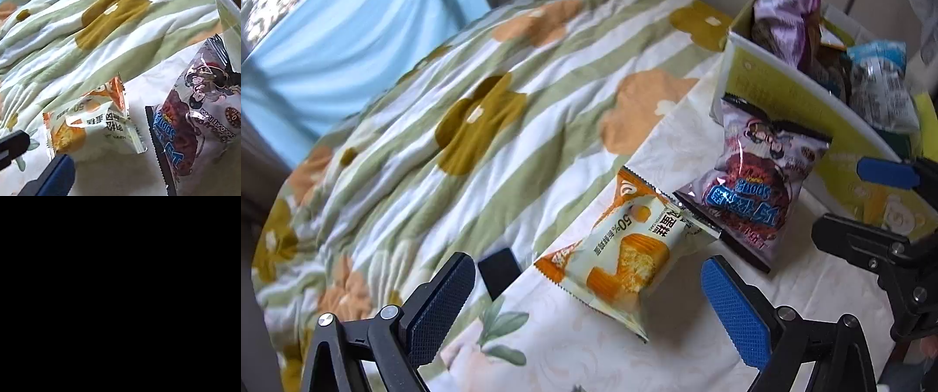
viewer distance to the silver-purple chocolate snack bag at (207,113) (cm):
15.7
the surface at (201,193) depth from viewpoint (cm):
20.1
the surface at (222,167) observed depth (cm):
20.5
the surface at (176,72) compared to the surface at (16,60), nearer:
surface at (176,72)
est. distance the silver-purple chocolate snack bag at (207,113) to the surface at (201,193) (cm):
9.5
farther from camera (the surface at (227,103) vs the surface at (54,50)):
surface at (54,50)
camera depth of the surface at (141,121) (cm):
28.6
